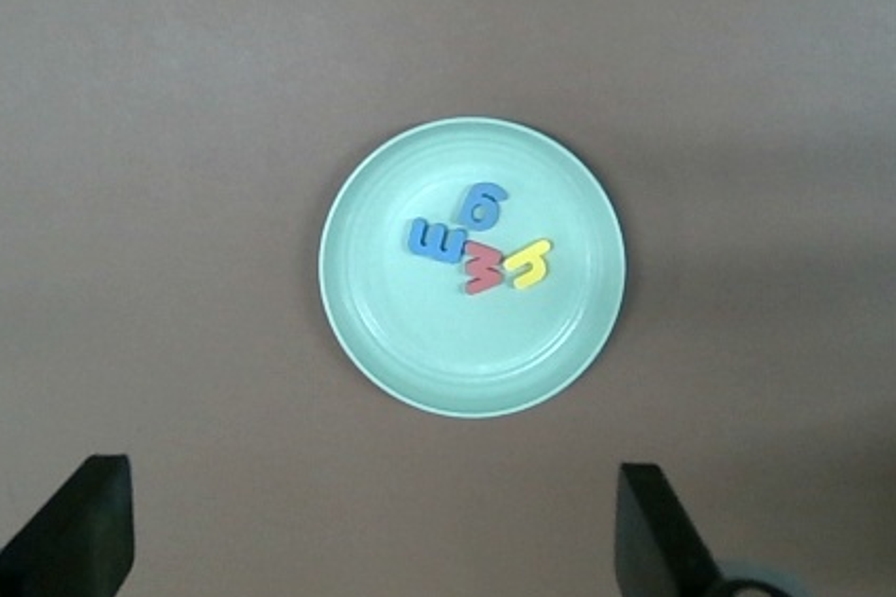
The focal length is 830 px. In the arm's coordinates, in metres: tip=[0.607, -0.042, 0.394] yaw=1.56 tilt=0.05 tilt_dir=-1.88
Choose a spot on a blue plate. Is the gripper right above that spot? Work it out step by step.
Blue plate: at (410, 234)
Going straight down, the gripper lands at: (444, 241)
Gap right in the image ≈ -0.023 m
Gap up in the image ≈ 0.006 m
Image right, in the arm's axes = (cos(yaw), sin(yaw)) = (cos(1.56), sin(1.56)) = (0.011, 1.000)
Image up, in the arm's axes = (-sin(yaw), cos(yaw)) = (-1.000, 0.011)
Move = gap right × image right + gap up × image up = -0.023 × (0.011, 1.000) + 0.006 × (-1.000, 0.011) = (-0.006, -0.023) m
New position = tip + move = (0.607, -0.042) + (-0.006, -0.023) = (0.601, -0.065) m
Length of the move = √((-0.006)² + (-0.023)²) = 0.024 m
Lined up (within 0.02 m)? 0.024 ≥ 0.02, so no
